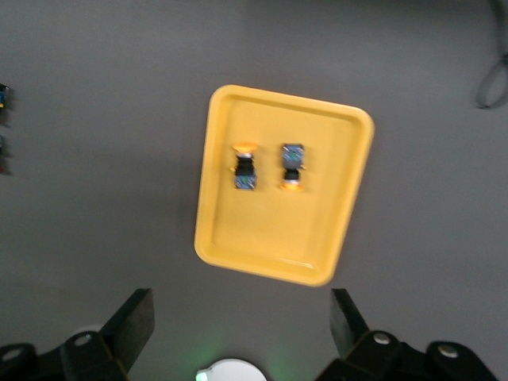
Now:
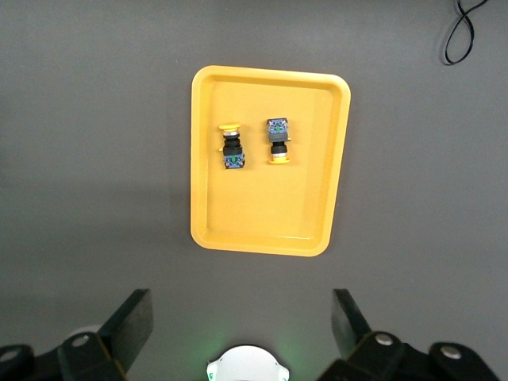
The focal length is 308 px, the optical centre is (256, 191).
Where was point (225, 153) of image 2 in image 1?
[237, 173]
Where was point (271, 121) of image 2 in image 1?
[286, 147]
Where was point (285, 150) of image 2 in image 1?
[297, 177]
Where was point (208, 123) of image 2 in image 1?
[223, 141]
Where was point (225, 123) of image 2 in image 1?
[239, 143]
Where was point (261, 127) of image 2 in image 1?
[276, 150]
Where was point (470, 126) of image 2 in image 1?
[496, 175]
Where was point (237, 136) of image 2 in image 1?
[251, 159]
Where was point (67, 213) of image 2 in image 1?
[77, 210]
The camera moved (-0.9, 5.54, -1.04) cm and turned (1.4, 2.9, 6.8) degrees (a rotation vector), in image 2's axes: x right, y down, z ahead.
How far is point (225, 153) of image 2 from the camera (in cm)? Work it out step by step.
Match in image 1: (237, 173)
Lens distortion: small
With the camera's turn undone = (237, 173) rotated by (-1.4, -2.9, -6.8) degrees = (220, 184)
Disparity in y = 184 - 153 = 31 px
Pixels from centre = 184 - 191 = -7 px
Depth = (focal length × move down - pixels from centre × move ahead) / disparity = (308 × 5.54 - (-7) × (-1.04)) / 31 = (1706.32 - 7.28) / 31 = 1699.04 / 31 = 54.8 cm
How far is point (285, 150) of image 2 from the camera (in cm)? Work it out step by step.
Match in image 1: (297, 177)
Lens distortion: small
With the camera's turn undone = (297, 177) rotated by (-1.4, -2.9, -6.8) degrees = (280, 181)
Disparity in y = 181 - 150 = 31 px
Pixels from centre = 181 - 191 = -10 px
Depth = (focal length × move down - pixels from centre × move ahead) / disparity = (308 × 5.54 - (-10) × (-1.04)) / 31 = (1706.32 - 10.4) / 31 = 1695.92 / 31 = 54.7 cm
